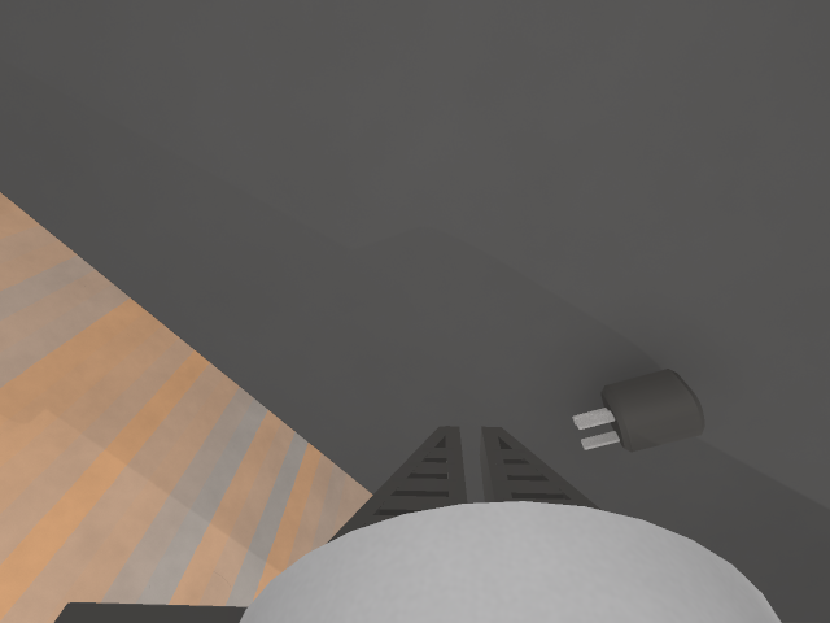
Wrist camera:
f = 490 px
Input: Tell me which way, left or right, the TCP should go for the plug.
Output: right
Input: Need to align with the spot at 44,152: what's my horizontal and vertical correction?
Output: 17.8 cm to the left, then 4.8 cm up
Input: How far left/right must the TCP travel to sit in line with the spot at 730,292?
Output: 13.2 cm to the right
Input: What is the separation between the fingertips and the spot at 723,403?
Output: 20.6 cm
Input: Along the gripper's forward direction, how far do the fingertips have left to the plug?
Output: 9.6 cm
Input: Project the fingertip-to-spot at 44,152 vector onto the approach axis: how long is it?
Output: 12.9 cm
